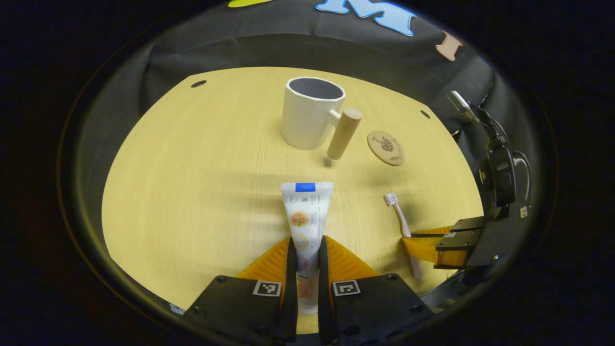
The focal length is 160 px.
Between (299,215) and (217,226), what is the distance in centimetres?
11.1

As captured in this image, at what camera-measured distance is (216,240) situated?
14.5 cm

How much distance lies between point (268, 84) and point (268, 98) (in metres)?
0.084

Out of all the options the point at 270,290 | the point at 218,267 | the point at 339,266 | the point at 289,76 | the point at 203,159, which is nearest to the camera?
the point at 270,290

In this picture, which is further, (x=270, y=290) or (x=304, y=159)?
(x=304, y=159)

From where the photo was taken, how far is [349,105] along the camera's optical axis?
33.5 centimetres

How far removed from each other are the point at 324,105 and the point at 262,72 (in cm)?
38.1

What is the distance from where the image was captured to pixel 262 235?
162 millimetres

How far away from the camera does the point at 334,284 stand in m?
0.065

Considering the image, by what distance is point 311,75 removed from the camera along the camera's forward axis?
1.320 feet

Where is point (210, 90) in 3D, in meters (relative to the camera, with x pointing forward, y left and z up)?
(0.288, 0.258, 0.261)

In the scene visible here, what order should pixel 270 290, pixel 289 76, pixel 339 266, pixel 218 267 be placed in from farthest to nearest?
pixel 289 76
pixel 218 267
pixel 339 266
pixel 270 290

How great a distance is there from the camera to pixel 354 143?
27.0 centimetres

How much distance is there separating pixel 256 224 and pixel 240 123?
19.8cm

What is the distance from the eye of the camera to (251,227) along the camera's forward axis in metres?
0.164

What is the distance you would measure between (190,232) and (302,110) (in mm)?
225

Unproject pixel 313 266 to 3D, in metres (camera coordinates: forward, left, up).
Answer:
(0.112, -0.005, -0.089)

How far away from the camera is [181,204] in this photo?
0.504ft

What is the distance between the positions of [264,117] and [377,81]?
0.563 metres

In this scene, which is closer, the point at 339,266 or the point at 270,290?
the point at 270,290

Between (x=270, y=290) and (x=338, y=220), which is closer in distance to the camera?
(x=270, y=290)

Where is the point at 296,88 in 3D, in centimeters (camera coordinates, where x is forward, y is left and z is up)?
(19.5, 1.6, 14.9)

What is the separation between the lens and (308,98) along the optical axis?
0.157 metres
